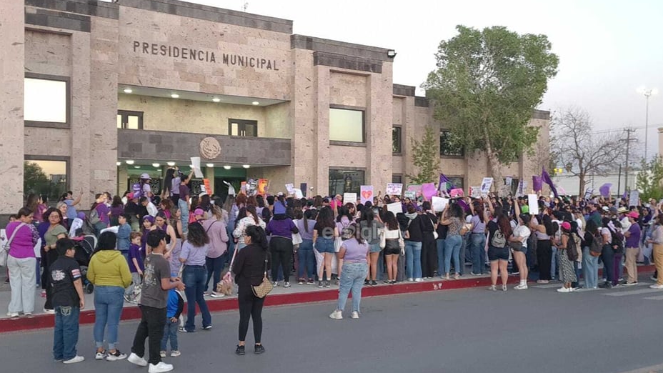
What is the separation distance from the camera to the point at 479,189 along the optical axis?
69.2 feet

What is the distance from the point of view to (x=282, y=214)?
13.9 m

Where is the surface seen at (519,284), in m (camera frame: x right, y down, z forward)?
(4.60, 2.40, 15.80)

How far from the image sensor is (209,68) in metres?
27.3

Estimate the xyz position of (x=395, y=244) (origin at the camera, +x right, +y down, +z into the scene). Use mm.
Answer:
(1460, 1314, 14719)

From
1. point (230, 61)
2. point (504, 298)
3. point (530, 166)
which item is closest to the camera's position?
point (504, 298)

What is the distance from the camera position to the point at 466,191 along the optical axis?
3863cm

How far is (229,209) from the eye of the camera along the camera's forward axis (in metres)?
17.7

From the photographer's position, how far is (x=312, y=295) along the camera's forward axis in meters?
13.6

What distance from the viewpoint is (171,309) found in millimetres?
8074

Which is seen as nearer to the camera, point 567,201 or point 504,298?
point 504,298

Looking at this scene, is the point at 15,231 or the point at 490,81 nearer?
the point at 15,231

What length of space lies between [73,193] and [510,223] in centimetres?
1548

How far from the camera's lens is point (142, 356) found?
305 inches

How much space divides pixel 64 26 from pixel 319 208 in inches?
510

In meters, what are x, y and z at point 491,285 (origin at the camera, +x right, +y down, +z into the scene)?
(4.04, 2.51, 16.36)

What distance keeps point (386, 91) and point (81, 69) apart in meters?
15.1

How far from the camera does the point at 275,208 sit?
1500 centimetres

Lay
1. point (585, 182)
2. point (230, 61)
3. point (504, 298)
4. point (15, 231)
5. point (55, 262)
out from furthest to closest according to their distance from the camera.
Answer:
1. point (585, 182)
2. point (230, 61)
3. point (504, 298)
4. point (15, 231)
5. point (55, 262)

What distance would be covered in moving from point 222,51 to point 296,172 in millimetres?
6312

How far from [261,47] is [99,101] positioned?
7909 millimetres

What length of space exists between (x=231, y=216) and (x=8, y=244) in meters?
6.24

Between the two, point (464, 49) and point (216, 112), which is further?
point (464, 49)
